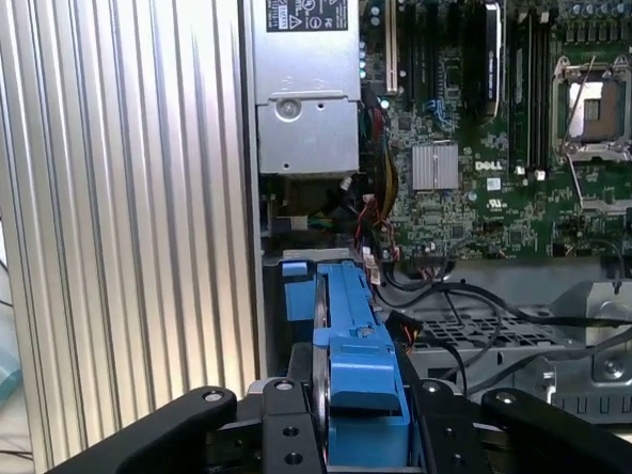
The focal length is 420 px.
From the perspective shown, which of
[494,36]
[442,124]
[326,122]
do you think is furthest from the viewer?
[442,124]

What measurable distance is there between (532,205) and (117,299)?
0.442m

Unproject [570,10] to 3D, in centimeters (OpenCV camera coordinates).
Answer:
(24.1, -21.5, 39.5)

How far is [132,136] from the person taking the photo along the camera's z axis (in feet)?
1.421

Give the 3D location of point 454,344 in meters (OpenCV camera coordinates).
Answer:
(0.120, 0.093, 0.364)

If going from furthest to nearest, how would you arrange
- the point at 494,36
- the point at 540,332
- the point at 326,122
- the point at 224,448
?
the point at 540,332 > the point at 494,36 > the point at 326,122 > the point at 224,448

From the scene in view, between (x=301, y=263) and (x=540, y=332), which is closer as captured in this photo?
(x=301, y=263)

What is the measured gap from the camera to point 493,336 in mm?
346

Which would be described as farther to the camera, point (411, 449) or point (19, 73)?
point (19, 73)

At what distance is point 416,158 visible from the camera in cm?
40.6

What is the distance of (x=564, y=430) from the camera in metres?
0.095

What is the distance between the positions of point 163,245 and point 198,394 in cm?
36.5

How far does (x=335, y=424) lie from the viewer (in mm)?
109

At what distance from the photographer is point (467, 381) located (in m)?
0.348

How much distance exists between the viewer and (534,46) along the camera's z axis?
0.396m

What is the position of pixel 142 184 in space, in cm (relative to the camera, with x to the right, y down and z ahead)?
(-18.1, -5.5, 43.9)

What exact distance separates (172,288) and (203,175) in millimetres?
125

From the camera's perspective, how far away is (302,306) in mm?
288

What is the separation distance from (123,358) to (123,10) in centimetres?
36.3

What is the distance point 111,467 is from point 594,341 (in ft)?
1.245

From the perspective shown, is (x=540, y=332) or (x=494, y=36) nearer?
(x=494, y=36)

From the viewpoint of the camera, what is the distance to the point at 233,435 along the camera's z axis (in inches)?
4.03

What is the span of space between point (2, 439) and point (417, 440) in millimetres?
702
